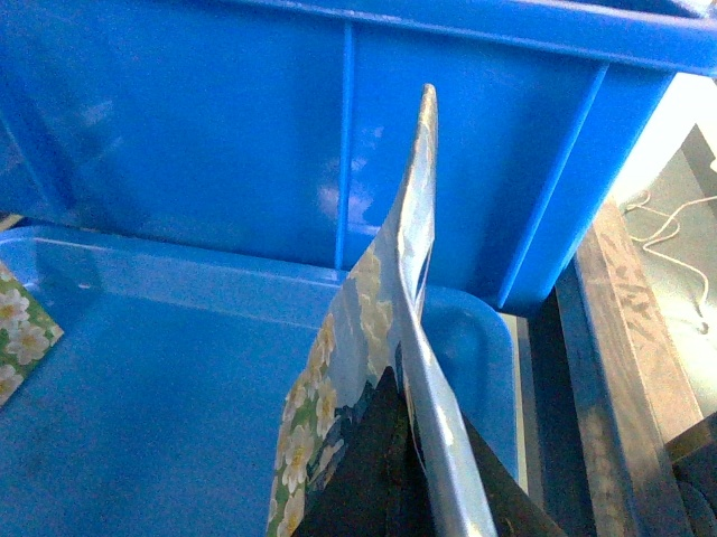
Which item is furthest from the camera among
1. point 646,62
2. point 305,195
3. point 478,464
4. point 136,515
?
point 305,195

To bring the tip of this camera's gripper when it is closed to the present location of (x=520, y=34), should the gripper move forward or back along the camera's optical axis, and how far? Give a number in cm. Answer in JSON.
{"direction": "forward", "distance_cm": 5.6}

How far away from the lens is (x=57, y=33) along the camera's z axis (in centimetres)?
20.2

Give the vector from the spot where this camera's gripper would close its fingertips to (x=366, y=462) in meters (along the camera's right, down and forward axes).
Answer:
(-0.009, 0.005, -0.032)

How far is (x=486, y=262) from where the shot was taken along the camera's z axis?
25.0cm

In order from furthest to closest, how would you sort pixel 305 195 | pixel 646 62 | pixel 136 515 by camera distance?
pixel 305 195 > pixel 136 515 > pixel 646 62

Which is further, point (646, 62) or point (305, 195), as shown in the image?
point (305, 195)

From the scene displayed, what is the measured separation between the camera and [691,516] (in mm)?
176

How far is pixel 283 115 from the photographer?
0.21 meters

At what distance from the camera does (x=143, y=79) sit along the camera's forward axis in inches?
8.25

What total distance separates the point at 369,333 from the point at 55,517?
18.5cm

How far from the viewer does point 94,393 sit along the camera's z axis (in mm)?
230

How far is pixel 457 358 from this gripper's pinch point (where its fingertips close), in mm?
140

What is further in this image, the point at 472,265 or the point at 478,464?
the point at 472,265

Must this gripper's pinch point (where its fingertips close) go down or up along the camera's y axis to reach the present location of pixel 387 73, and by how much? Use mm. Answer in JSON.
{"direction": "up", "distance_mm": 108}

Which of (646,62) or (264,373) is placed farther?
(264,373)

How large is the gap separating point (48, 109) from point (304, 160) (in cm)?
14.0

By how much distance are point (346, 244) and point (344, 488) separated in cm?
19.8

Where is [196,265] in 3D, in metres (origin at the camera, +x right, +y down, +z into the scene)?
(-0.102, -0.008, 0.263)

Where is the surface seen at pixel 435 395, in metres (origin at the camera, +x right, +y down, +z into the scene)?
(0.011, 0.019, 0.075)

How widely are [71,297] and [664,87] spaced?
1.067 feet

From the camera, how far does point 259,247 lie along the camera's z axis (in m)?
0.27

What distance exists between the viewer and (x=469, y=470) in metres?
0.07

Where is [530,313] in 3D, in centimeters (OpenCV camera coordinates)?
(9.9, 2.1, 27.7)

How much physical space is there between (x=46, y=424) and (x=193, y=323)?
0.276ft

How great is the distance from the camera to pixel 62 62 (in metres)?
0.21

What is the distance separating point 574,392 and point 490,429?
5.9 centimetres
